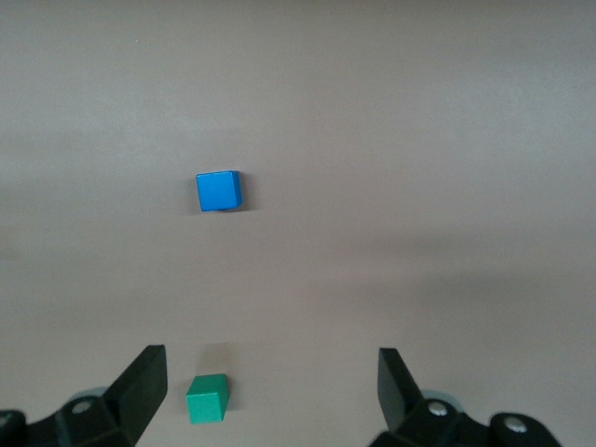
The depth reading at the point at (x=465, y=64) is 19.8in.
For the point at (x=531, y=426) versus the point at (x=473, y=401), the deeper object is the point at (x=473, y=401).
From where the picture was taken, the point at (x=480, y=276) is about 21.8in away.
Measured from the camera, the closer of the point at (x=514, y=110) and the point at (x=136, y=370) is the point at (x=136, y=370).
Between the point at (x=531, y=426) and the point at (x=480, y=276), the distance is 20.1in.
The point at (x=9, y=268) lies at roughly 21.3in from the camera.
